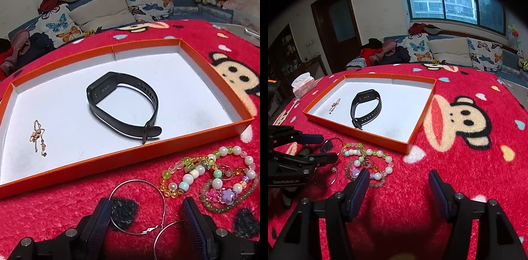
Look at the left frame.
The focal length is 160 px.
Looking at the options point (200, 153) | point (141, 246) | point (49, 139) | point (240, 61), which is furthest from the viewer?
point (240, 61)

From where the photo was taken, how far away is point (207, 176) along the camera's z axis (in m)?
0.13

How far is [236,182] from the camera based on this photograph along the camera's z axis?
0.411ft

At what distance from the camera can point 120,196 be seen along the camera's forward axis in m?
0.13

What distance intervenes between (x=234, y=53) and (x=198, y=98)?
19.7cm

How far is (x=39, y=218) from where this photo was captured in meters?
0.12

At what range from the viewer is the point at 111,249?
4.04 inches

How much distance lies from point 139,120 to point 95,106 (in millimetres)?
49

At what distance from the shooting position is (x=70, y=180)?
0.469 ft

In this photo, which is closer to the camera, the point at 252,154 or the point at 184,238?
the point at 184,238

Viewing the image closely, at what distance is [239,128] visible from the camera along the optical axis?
0.14 meters

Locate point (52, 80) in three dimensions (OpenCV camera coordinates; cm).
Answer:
(-13.1, -8.7, 24.5)

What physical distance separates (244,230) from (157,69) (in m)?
0.23

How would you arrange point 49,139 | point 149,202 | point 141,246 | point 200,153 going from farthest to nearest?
1. point 49,139
2. point 200,153
3. point 149,202
4. point 141,246

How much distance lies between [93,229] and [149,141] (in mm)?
100

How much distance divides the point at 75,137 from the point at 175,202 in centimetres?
12.1

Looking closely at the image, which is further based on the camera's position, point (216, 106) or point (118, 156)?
point (216, 106)

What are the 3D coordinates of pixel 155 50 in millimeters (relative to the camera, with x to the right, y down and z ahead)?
(40, -139, 256)

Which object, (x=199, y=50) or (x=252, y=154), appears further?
(x=199, y=50)

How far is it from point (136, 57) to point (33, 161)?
21.8cm

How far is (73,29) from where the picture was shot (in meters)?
1.29

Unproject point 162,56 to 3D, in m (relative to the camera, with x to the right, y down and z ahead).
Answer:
(0.051, -0.128, 0.256)

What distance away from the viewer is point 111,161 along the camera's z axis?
130 mm
